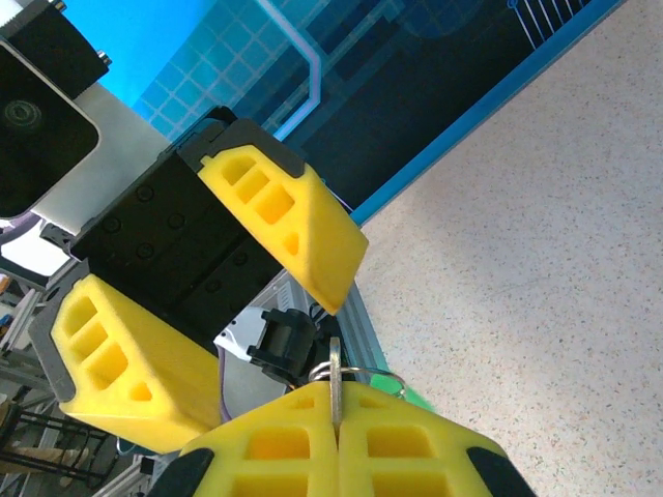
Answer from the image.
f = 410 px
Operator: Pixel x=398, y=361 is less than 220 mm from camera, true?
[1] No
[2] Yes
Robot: 1
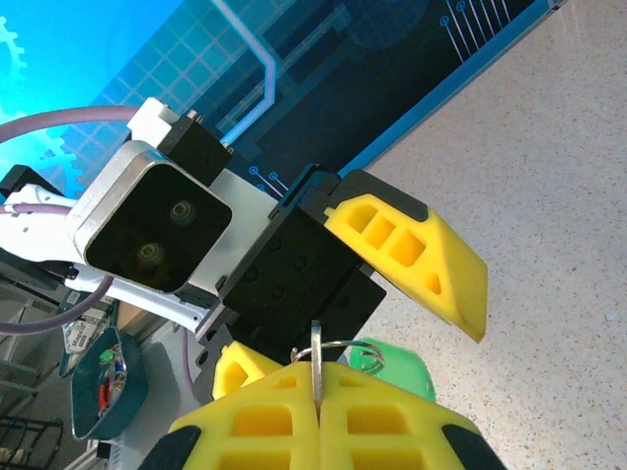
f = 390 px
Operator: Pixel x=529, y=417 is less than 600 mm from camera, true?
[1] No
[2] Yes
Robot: 2
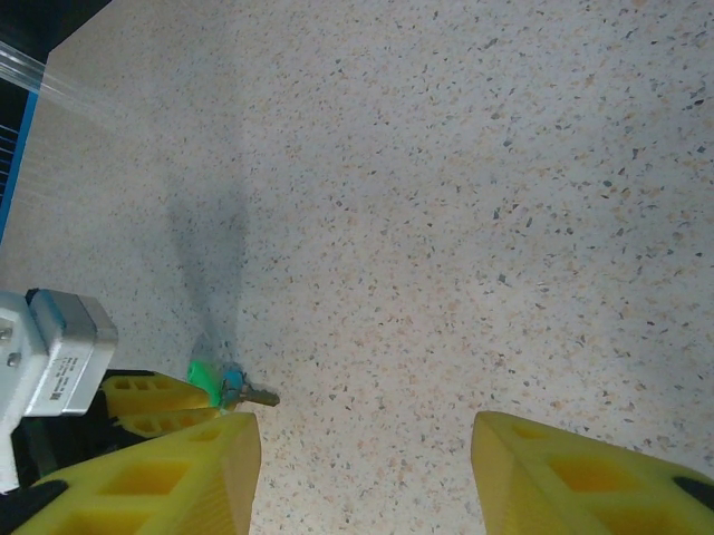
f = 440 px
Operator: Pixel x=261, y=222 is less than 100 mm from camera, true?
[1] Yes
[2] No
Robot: 2
